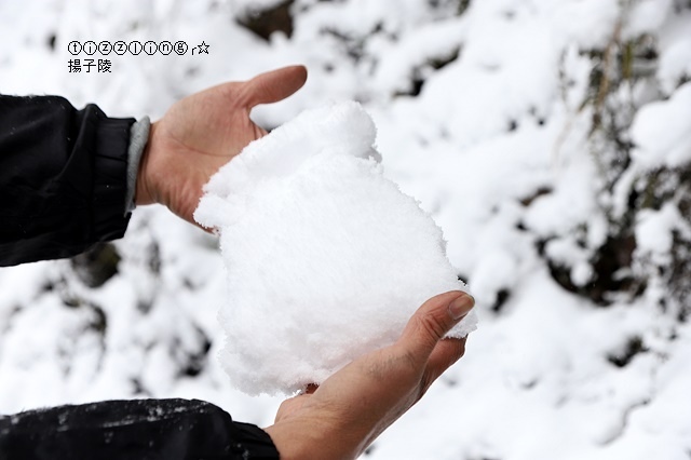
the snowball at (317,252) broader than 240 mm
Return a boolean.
False
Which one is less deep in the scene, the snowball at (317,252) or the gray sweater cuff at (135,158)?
snowball
